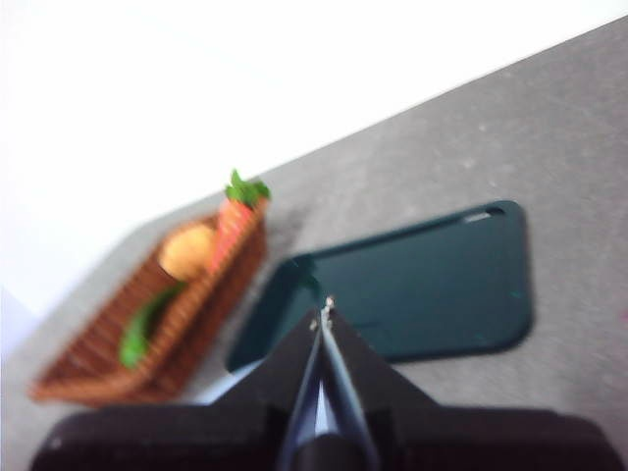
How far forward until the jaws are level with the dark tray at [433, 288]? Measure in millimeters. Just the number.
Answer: 196
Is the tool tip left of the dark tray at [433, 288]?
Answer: yes
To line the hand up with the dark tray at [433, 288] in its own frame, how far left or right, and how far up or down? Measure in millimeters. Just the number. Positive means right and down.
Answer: [89, 95]
